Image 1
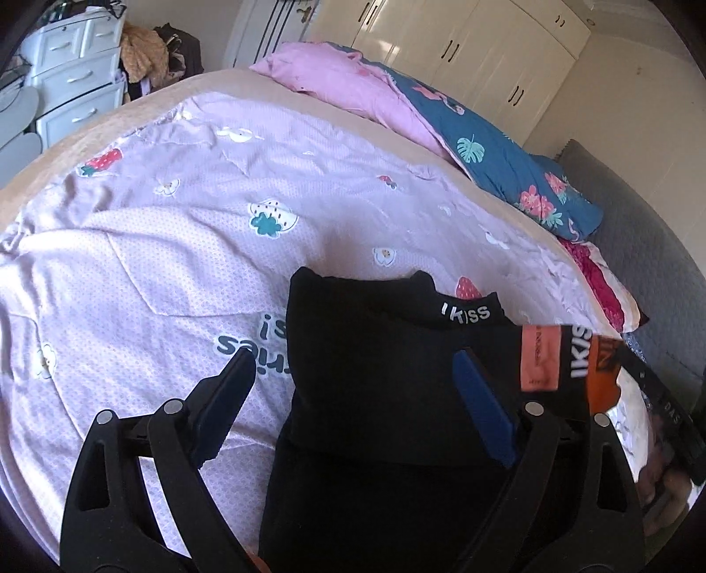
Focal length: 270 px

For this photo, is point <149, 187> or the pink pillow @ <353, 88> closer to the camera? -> point <149, 187>
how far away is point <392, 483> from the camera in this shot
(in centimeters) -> 16.4 cm
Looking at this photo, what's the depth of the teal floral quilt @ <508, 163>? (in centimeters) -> 87.2 cm
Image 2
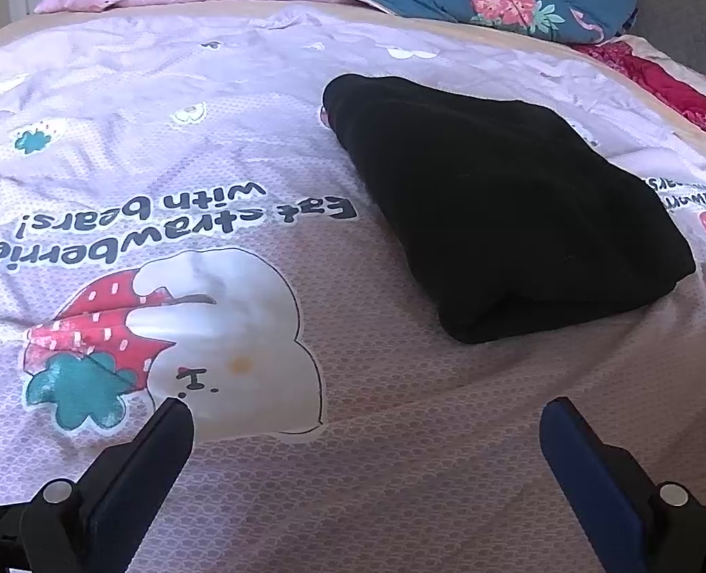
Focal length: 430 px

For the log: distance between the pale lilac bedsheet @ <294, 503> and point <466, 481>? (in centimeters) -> 6.7 cm
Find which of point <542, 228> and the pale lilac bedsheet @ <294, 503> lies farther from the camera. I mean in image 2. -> point <542, 228>
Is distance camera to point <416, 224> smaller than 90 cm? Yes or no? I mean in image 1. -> yes
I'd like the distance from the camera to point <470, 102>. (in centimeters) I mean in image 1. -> 204.7 cm
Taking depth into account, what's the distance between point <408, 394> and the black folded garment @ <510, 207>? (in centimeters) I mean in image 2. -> 11.1 cm
